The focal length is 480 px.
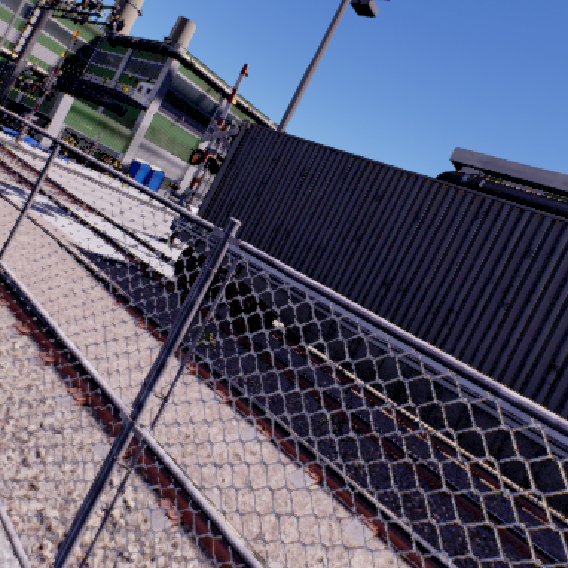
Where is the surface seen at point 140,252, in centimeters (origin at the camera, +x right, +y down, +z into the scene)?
(-407, -97, 1333)

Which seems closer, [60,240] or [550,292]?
[550,292]

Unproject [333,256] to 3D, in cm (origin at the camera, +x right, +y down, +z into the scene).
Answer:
(86, -52, 831)

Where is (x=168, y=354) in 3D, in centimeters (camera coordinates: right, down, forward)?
(-57, 33, 239)

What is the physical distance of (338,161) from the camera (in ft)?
28.3

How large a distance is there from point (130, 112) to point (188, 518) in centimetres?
5111

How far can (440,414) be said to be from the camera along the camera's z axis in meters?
6.83

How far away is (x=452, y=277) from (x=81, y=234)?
8804mm

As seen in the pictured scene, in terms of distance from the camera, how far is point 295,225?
8922 mm

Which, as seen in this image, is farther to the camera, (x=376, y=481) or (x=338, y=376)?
(x=338, y=376)

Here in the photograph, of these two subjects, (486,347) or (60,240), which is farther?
(60,240)

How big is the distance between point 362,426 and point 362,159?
445 centimetres

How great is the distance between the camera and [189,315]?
237 centimetres

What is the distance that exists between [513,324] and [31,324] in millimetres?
6006

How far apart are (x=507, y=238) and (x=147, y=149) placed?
154 feet

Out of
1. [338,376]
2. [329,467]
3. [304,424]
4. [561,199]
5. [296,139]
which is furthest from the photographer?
[561,199]

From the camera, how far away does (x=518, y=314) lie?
6611mm

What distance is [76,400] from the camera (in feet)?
14.0

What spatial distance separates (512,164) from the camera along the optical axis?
2329cm

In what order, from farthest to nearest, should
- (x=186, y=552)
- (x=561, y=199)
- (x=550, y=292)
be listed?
(x=561, y=199) → (x=550, y=292) → (x=186, y=552)

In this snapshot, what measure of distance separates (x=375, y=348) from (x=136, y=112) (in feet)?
155

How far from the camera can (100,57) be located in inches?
2133

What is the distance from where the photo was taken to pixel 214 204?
10.2m
